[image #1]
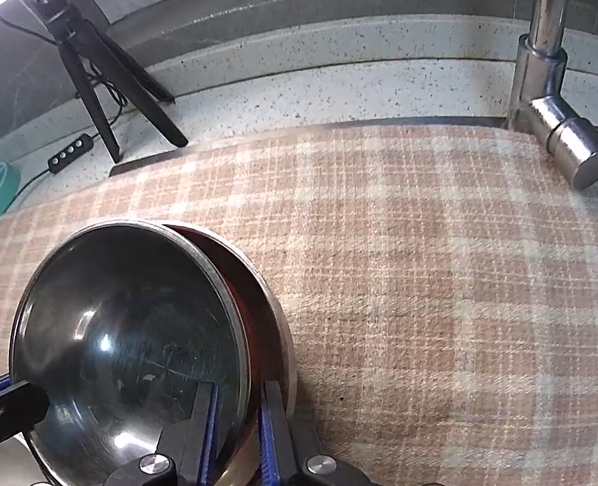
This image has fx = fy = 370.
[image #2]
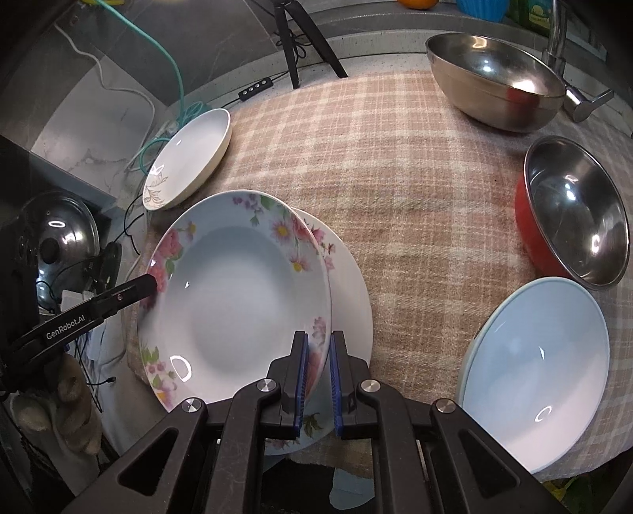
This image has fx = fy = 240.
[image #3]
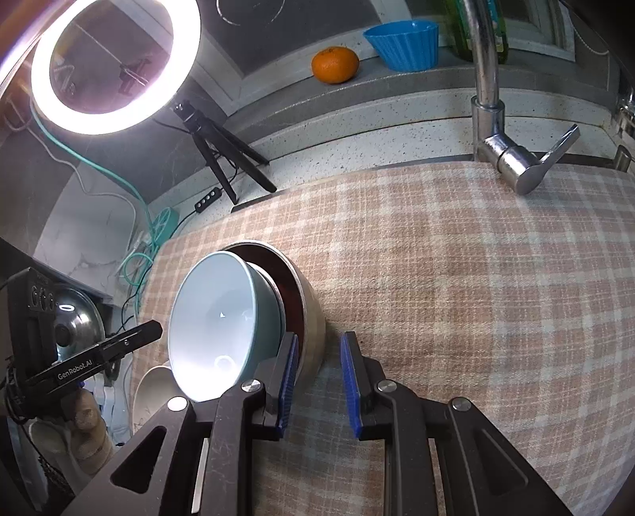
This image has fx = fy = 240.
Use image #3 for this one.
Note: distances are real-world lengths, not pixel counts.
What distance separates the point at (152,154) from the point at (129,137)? 0.074m
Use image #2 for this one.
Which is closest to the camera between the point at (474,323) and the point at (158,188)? The point at (474,323)
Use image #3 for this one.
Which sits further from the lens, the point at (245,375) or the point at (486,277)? The point at (486,277)
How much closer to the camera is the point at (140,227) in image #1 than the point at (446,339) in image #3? 0.042m
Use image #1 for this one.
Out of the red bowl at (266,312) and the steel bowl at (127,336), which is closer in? The red bowl
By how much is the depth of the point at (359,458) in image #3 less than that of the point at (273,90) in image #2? 0.191m
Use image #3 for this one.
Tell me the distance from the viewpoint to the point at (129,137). 0.348m
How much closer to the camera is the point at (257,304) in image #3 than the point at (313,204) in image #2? 0.072m
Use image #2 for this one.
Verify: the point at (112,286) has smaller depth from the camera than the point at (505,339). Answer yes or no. No
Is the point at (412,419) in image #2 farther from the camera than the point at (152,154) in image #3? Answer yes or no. No
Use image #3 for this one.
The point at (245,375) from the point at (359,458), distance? 0.124m
